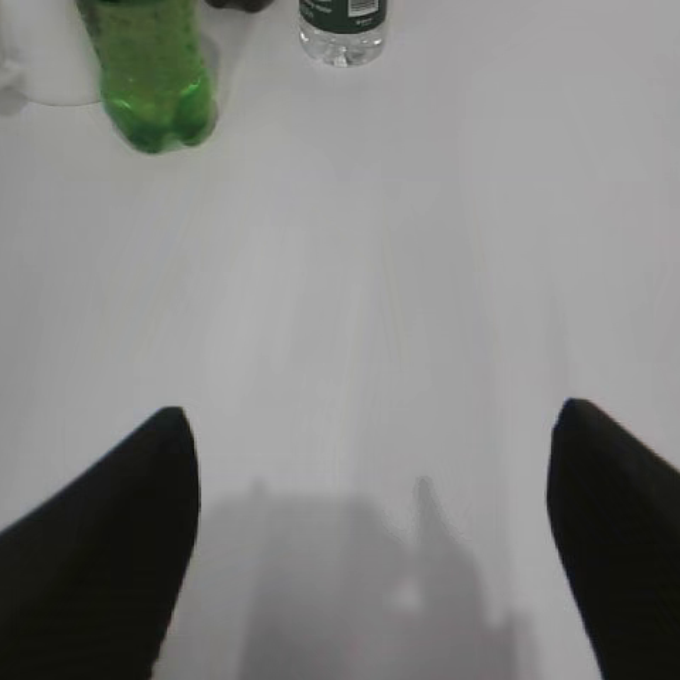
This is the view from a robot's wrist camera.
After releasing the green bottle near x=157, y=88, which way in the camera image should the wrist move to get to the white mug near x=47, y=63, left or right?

Left.

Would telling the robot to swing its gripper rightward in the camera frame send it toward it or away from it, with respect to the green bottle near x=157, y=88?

Away from it.

